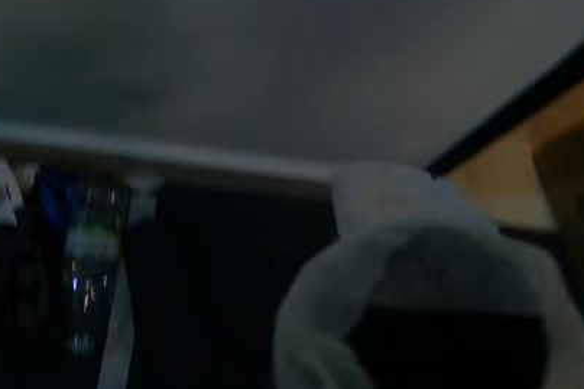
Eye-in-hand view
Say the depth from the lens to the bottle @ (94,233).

57.3 centimetres

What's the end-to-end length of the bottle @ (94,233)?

17.2 centimetres

